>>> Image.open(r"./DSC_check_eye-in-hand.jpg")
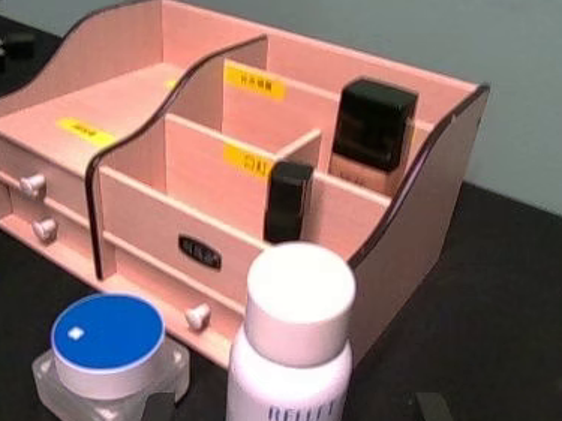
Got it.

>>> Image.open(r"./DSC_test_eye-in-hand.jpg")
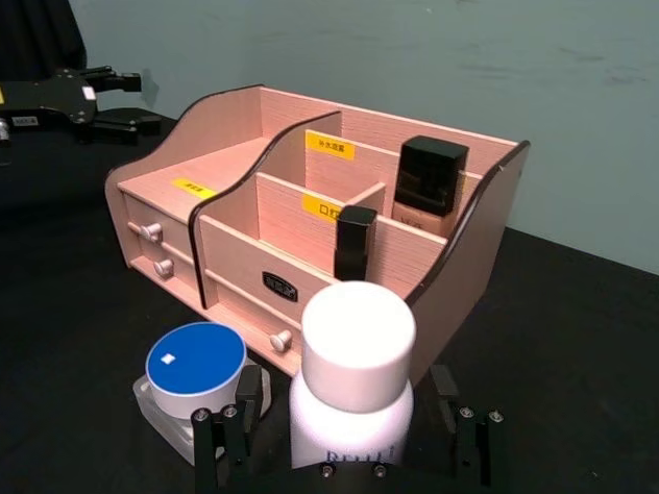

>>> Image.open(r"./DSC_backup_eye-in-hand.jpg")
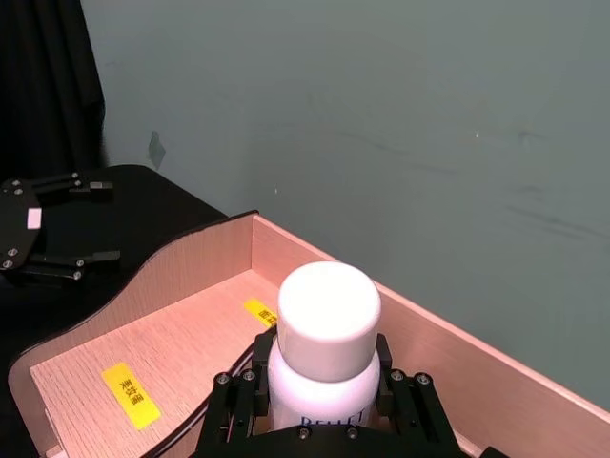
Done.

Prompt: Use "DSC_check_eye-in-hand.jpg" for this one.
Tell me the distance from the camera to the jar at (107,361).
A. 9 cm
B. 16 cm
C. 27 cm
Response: C

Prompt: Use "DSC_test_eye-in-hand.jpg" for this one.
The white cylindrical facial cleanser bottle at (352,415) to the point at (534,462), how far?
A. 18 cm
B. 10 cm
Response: A

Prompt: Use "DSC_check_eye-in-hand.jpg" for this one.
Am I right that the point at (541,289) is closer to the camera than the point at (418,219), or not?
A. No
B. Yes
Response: A

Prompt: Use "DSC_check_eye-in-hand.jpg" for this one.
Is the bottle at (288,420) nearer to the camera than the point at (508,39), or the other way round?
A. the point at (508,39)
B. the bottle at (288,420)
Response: B

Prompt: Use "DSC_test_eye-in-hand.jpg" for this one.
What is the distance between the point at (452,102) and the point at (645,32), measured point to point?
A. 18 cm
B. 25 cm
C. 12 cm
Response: A

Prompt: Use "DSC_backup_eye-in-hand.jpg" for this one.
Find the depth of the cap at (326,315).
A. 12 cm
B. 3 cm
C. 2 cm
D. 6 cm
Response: A

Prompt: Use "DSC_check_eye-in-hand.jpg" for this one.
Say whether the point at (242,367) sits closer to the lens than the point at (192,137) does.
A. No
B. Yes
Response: B

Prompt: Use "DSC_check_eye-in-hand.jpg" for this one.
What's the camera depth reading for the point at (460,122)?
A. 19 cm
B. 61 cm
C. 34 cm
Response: C

